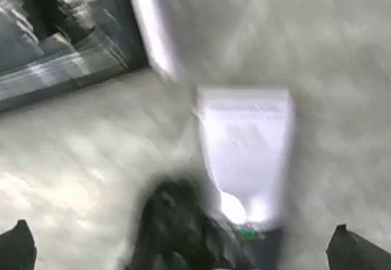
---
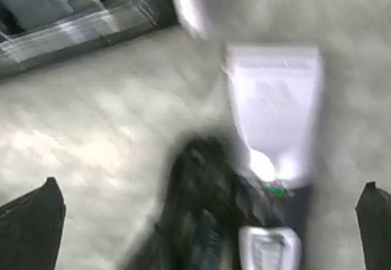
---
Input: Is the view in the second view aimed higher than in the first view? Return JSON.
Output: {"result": "no"}
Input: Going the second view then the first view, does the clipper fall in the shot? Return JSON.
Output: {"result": "yes"}
